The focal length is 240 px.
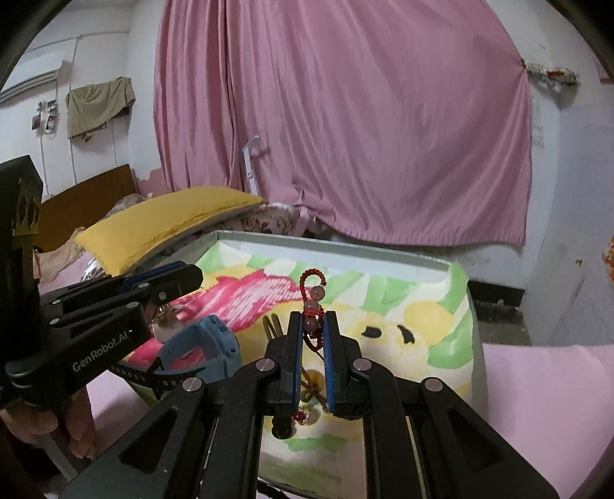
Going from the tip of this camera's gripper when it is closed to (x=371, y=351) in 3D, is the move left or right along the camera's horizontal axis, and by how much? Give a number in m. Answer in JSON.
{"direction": "right", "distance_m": 0.050}

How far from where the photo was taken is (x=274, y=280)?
280mm

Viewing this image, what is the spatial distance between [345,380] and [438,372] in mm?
129

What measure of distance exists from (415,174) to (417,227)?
11.04 inches

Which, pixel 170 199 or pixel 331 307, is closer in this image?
pixel 331 307

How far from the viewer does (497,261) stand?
39.73 inches

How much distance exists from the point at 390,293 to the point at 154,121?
207.4cm

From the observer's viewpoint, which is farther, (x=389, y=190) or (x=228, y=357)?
(x=389, y=190)

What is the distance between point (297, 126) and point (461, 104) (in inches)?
32.62

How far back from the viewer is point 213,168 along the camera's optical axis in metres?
1.431

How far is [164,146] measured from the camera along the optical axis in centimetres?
146.8

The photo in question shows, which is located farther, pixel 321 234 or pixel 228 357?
pixel 321 234

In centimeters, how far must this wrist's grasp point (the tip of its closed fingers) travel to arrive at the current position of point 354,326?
9.1

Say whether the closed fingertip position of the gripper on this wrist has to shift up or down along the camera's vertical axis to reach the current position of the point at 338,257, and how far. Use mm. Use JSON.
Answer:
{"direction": "up", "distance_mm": 38}

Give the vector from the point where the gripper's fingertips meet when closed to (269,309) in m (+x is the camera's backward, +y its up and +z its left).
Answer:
(-0.105, -0.015, 0.041)

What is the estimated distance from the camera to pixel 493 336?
0.987 meters

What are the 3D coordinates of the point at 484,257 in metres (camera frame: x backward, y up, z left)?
(-1.036, 0.009, -0.967)

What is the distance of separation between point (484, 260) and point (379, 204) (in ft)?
2.238

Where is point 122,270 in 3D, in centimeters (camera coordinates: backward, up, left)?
(-38.4, -2.4, 39.2)

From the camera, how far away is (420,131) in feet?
2.828

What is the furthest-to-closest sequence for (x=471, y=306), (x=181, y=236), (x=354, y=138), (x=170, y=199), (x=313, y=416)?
(x=354, y=138) > (x=170, y=199) > (x=181, y=236) > (x=471, y=306) > (x=313, y=416)

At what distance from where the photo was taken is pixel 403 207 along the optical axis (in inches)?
43.29

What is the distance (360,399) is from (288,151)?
131.2 cm

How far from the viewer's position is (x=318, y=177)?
122.2 centimetres

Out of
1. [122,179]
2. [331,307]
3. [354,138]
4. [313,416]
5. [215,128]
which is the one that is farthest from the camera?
[122,179]

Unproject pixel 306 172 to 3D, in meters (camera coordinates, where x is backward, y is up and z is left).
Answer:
(-1.232, 0.470, 0.014)

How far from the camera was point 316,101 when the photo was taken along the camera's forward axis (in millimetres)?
994
